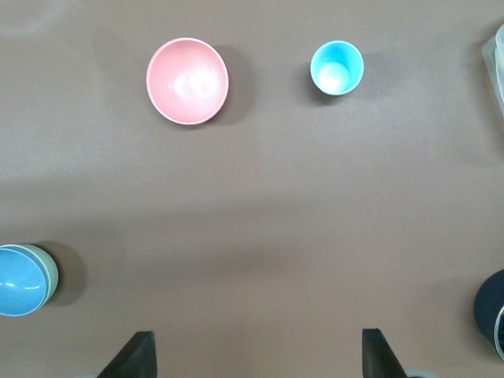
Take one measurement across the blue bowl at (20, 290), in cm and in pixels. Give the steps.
Physical size: about 11.6 cm
Edges: (19, 252), (19, 315)
Size in the image = 315 - 252 = 63 px
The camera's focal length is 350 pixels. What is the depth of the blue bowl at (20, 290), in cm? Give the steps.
Depth = focal length * physical size / size in the image = 350 * 11.6 / 63 = 64.4 cm
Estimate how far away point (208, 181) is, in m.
0.642
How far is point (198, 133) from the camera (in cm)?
62.8
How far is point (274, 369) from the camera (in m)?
0.695
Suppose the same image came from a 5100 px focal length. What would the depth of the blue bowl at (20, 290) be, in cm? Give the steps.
Depth = focal length * physical size / size in the image = 5100 * 11.6 / 63 = 939.0 cm
